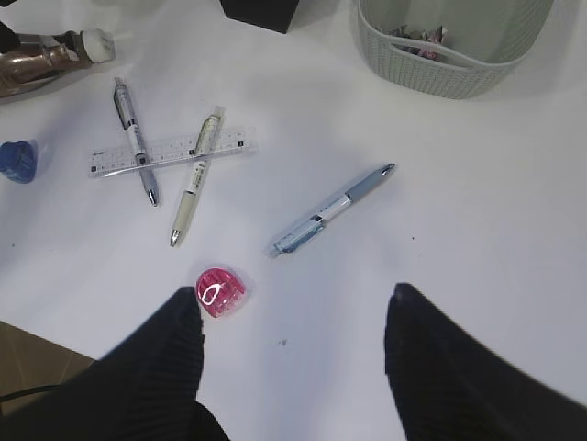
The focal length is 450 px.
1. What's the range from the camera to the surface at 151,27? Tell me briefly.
50.2 cm or so.
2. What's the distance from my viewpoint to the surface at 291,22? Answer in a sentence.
The camera is 48.6 cm from the surface at 291,22.
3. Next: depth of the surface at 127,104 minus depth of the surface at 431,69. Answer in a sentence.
The gap is 8.8 cm.
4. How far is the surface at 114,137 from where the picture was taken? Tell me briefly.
Maybe 47.4 cm.
